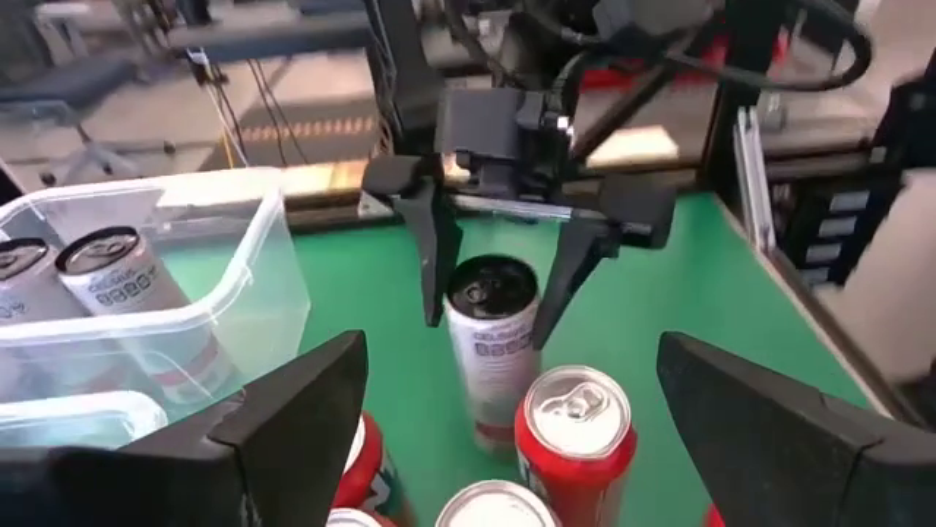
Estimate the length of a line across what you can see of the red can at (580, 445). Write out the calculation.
Real size: about 6.1 cm
Endpoints: (515, 445), (636, 445)
Size in pixels = 636 - 515 = 121 px
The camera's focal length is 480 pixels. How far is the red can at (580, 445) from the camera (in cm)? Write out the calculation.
Depth = focal length * real size / size in pixels = 480 * 6.1 / 121 = 24.2 cm
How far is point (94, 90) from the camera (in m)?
2.399
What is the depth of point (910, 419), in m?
0.347
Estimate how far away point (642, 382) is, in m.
0.394
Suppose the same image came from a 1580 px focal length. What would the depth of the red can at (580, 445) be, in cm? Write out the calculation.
Depth = focal length * real size / size in pixels = 1580 * 6.1 / 121 = 79.7 cm
